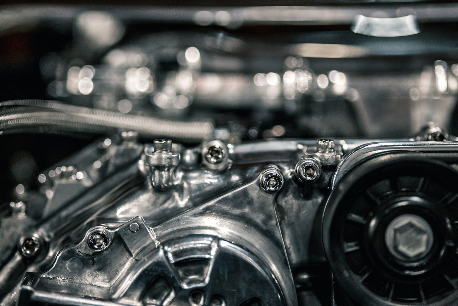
I'd like to know the width of the nut at x=409, y=237.
1) 1.1 cm
2) 2.3 cm
3) 0.5 cm
=> 2)
